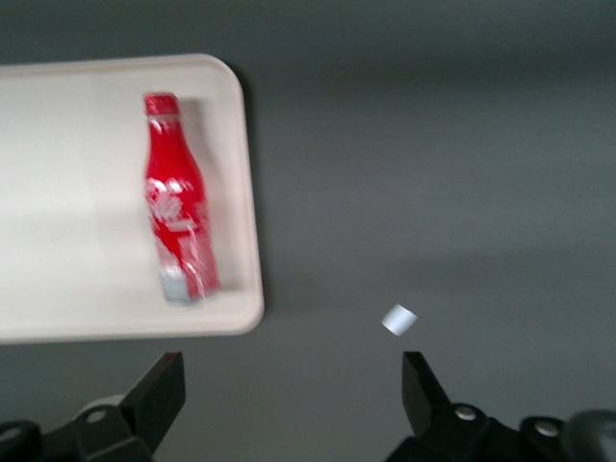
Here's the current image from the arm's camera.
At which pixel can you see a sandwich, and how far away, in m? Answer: This image doesn't seem to have a sandwich in it.
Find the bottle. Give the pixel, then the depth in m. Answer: (179, 225), 0.320 m
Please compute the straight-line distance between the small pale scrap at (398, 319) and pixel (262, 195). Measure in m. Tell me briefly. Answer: They're about 0.193 m apart.
